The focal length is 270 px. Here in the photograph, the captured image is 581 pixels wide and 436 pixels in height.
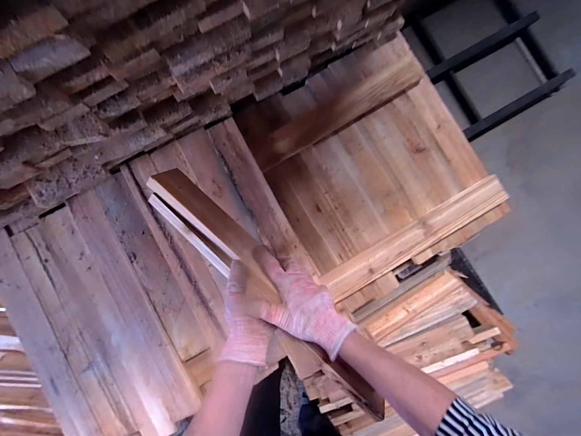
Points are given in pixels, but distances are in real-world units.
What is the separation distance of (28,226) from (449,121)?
91.8 cm

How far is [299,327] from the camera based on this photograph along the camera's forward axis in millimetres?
373

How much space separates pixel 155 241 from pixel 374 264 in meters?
0.448

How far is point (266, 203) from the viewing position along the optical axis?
1.766 feet

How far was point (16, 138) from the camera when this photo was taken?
375 millimetres

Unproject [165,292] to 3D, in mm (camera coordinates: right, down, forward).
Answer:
(-243, 145, 520)

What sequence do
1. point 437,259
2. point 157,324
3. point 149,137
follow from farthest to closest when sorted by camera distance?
point 437,259
point 157,324
point 149,137

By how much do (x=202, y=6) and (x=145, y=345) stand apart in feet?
1.844

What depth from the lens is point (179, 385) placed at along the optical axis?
516 mm

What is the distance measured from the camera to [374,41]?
0.619 m

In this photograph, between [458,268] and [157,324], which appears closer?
[157,324]

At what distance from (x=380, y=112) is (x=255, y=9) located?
370 millimetres

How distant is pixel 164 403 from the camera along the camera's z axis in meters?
0.513

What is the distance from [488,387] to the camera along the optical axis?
89.7cm

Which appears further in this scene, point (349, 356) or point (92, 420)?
point (92, 420)

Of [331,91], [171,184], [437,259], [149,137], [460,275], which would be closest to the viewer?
[171,184]

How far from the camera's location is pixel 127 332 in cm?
51.8

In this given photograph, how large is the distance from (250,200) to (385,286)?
1.131 feet

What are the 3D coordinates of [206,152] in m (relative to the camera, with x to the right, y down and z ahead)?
(-0.170, -0.131, 0.537)

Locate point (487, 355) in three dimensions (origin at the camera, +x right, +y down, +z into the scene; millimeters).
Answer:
(578, 404, 784)

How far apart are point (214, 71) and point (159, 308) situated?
1.433 feet

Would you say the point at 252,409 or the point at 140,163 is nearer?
the point at 140,163

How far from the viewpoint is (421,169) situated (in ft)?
2.024
